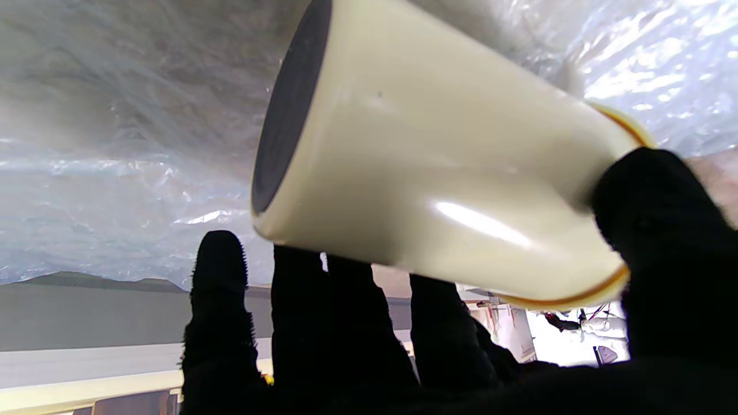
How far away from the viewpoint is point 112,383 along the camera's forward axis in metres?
0.345

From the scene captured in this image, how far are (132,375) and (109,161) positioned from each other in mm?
331

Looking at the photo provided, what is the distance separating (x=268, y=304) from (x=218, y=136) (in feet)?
1.520

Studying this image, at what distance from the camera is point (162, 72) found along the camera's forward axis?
11.3 cm

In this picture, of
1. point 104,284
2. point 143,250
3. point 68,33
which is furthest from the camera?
point 104,284

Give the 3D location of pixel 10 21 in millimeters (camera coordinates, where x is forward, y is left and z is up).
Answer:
(91, 106, 55)

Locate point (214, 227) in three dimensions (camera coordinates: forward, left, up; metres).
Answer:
(0.258, 0.126, -0.017)

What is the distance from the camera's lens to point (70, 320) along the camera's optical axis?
33.9 centimetres

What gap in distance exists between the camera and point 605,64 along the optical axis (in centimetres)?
12.8

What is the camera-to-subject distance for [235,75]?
0.386ft

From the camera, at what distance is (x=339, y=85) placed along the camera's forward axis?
0.207 ft

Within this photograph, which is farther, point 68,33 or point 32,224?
point 32,224

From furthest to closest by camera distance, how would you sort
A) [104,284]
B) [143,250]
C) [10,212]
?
[104,284]
[143,250]
[10,212]

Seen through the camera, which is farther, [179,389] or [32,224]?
[179,389]

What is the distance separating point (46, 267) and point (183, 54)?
1.147ft

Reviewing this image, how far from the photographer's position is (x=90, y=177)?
0.563ft

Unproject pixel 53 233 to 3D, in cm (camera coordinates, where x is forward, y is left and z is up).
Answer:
(24.3, 24.6, -2.1)

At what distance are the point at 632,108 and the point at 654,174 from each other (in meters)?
0.120

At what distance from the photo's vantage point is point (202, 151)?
0.520 feet

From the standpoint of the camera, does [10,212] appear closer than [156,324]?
Yes

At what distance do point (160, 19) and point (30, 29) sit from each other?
0.040 meters

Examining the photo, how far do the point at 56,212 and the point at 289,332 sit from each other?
0.226 metres

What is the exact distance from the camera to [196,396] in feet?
0.254
